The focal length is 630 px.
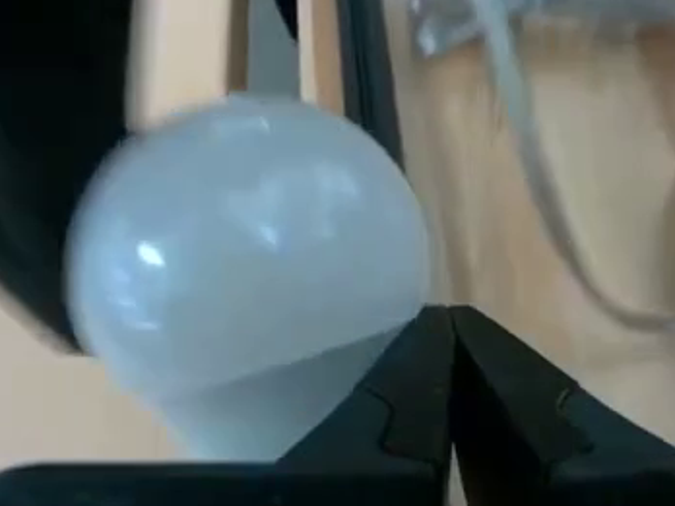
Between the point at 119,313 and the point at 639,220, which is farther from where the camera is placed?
the point at 639,220

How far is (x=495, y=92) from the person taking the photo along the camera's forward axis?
0.806 feet

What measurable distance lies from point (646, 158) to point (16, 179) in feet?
0.665

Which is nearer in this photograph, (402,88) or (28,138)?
(28,138)

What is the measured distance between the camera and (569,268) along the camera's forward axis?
20.7 centimetres

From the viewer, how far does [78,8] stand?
85 mm

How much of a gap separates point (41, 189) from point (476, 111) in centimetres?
18.9

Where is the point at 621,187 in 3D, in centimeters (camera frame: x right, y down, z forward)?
(10.1, -2.3, 21.4)

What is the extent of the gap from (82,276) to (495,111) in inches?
7.41

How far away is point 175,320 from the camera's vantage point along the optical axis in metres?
0.091

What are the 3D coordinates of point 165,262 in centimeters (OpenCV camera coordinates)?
(-2.4, 0.1, 8.9)

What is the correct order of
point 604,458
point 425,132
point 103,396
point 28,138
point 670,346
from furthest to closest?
point 425,132, point 103,396, point 670,346, point 28,138, point 604,458

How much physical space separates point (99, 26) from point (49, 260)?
0.111ft

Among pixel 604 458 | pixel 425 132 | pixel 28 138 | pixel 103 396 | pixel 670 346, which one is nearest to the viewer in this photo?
pixel 604 458

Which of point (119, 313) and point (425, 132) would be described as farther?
point (425, 132)

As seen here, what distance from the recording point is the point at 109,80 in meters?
0.089

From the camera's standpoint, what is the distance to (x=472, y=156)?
0.235m

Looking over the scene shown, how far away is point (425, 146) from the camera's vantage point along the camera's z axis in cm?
24.2

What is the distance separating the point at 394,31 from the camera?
274mm

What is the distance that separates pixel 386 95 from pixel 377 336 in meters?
0.173

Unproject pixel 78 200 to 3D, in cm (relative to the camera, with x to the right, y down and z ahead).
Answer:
(-3.6, -0.8, 9.2)

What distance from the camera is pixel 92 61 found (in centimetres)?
8.7

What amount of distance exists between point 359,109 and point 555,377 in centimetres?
20.0
